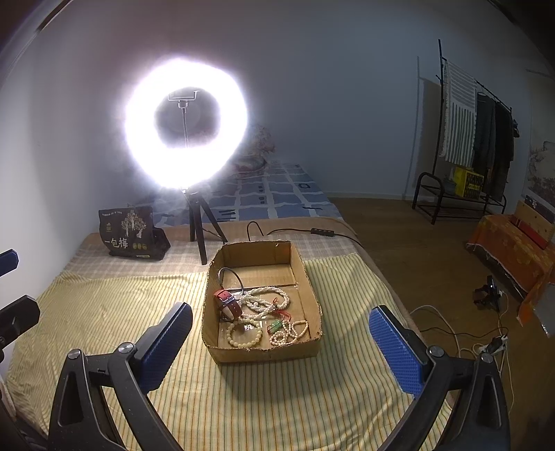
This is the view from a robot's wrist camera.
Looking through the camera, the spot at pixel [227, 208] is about 86.3 centimeters away.
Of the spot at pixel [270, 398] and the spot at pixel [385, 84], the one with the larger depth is the spot at pixel [385, 84].
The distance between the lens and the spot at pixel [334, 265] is 49.8 centimeters.
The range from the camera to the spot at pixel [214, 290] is 38.6 centimeters.
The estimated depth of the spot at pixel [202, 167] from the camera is 45.1 centimeters.
